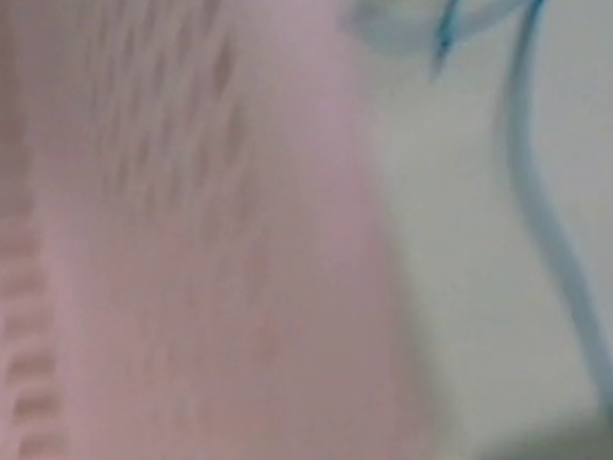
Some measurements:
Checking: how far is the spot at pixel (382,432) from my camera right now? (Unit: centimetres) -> Around 10.8cm.
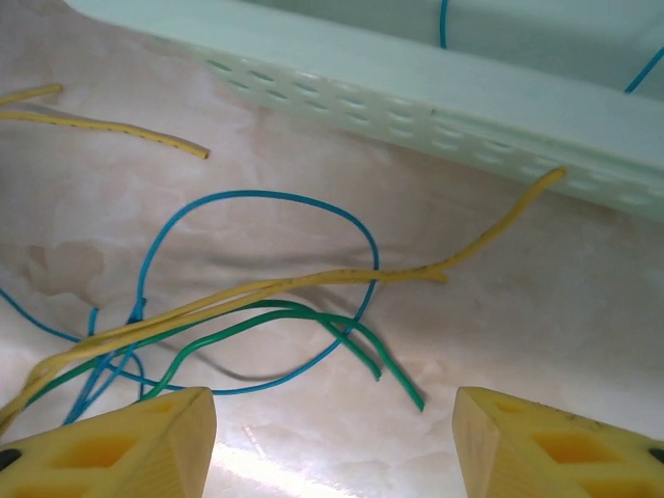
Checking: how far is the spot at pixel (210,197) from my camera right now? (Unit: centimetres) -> Around 16.8cm.
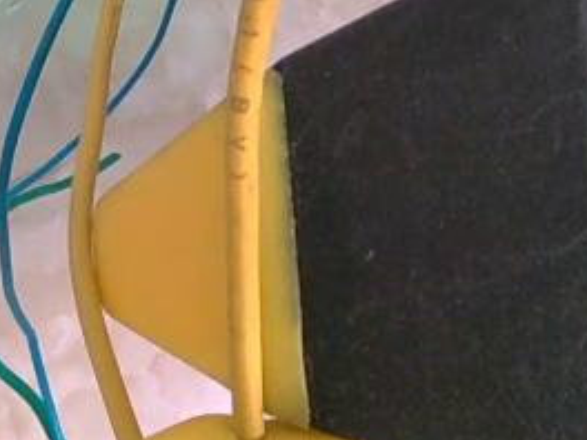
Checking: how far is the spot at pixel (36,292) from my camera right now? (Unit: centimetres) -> Around 26.5cm.
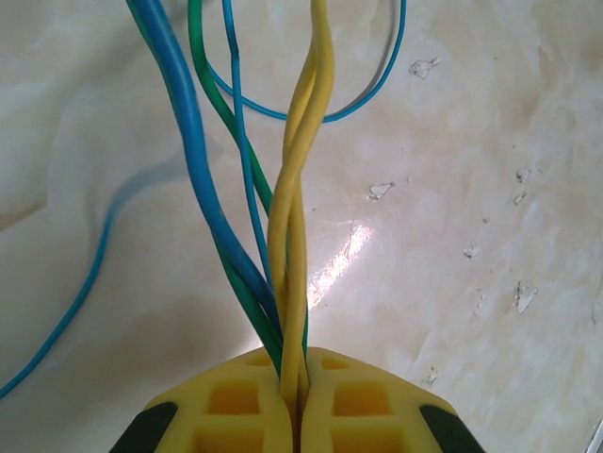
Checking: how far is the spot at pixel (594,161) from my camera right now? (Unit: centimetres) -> Around 19.3cm.
